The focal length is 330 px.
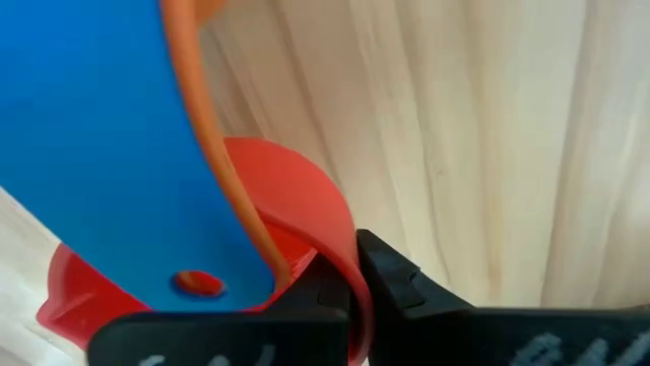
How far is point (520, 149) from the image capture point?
0.440 ft

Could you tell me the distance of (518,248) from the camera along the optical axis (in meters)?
0.169

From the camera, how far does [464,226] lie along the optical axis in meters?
0.160

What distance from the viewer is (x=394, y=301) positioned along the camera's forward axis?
0.206 ft

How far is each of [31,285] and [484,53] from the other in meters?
0.278

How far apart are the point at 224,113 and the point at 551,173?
0.458 feet

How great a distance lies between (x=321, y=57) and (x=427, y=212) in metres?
0.087

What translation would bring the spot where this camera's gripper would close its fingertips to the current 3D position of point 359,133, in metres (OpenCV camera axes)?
(0.004, -0.039, 0.023)

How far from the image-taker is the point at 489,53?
11.2cm

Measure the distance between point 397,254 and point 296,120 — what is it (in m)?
0.070

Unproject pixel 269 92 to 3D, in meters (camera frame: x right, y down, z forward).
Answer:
(-0.020, -0.035, 0.124)

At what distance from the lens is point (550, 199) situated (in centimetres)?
14.9

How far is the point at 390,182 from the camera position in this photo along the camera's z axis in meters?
0.146

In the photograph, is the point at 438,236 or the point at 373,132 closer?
the point at 373,132

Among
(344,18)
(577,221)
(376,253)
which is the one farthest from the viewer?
(577,221)

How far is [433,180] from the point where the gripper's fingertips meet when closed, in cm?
5.6

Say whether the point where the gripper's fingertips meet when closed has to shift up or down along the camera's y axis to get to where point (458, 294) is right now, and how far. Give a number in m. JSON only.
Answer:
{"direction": "down", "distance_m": 0.046}

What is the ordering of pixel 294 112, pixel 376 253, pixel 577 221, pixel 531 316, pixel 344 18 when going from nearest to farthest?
pixel 531 316 < pixel 376 253 < pixel 344 18 < pixel 294 112 < pixel 577 221

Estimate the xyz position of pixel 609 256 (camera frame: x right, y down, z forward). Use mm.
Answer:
(150, 37, 169)

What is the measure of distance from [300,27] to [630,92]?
0.121 m

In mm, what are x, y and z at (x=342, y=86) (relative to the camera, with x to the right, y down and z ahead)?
(8, -36, 121)

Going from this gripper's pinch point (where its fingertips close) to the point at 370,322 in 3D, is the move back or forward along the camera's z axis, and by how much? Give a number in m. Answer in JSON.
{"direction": "back", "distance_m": 0.031}

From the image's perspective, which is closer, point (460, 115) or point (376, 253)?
point (376, 253)

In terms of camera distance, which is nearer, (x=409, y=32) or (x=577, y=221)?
(x=409, y=32)

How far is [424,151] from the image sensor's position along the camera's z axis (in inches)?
5.37

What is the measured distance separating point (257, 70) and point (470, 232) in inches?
4.93

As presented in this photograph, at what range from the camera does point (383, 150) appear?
0.449 ft
